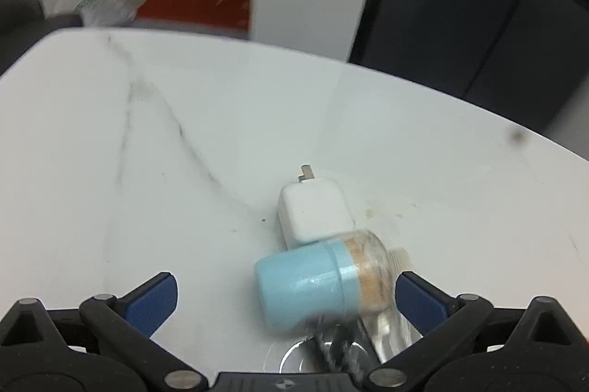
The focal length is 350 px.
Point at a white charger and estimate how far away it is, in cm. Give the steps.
Position in the image: (313, 209)
Edges: (277, 213), (342, 193)
Size in the image = √((342 − 277)² + (213 − 193)²) = 68 px
Physical size ≈ 4.4 cm
Distance from the camera = focal length × physical size / size in the image = 350 × 4.4 / 68 = 22.6 cm
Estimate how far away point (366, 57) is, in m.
1.129
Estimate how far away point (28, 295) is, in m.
0.185
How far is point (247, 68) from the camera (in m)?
0.317
